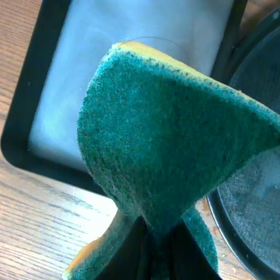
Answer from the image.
(1) Let me know the depth of the green-and-yellow sponge near <172, 133>. Give it in cm. Number only.
Solution: 7.1
(2) Work out how far the point at <184, 175> is from the camera's viewpoint. Give it in cm. Number only.
Solution: 7.4
(3) From where this photo was taken, how far away is the point at <253, 43>, in cm? Number only.
Solution: 26.4
(4) what is distance between the point at <184, 175> and the green-and-yellow sponge near <172, 133>
Give it in cm. Number only.
Solution: 1.3
